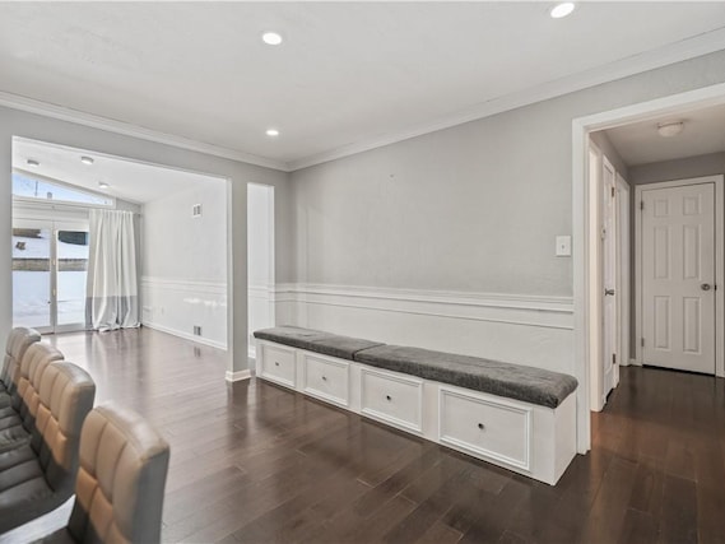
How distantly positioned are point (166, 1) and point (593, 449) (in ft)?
11.8

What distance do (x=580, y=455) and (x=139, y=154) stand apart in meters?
4.19

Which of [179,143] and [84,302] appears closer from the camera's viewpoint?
[179,143]

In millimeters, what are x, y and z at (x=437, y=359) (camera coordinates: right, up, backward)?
(552, -646, -2851)

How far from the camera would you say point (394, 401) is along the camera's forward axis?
295 cm

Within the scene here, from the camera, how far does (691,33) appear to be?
2103 millimetres

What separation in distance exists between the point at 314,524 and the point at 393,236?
2446 millimetres

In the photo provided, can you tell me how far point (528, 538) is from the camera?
1.78 m

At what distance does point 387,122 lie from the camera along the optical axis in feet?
11.1

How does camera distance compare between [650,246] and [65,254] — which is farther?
[65,254]

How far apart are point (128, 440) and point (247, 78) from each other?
2354 mm

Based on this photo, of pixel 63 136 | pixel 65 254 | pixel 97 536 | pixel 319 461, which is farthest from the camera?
pixel 65 254

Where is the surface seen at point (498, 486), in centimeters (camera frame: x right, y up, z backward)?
(77, -121, -219)

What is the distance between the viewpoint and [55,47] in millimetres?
2165

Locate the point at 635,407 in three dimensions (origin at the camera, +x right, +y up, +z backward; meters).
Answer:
(2.35, -1.17, -3.37)

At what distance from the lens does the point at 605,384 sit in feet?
11.6

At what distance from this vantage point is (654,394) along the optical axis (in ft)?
12.1

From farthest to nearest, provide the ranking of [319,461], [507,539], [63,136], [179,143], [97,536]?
[179,143]
[63,136]
[319,461]
[507,539]
[97,536]

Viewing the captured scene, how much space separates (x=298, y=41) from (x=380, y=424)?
8.73 feet

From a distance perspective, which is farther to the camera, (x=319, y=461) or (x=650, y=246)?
(x=650, y=246)

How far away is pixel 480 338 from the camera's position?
3034 millimetres

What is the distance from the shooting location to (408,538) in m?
1.76

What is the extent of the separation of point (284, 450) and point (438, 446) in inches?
41.2
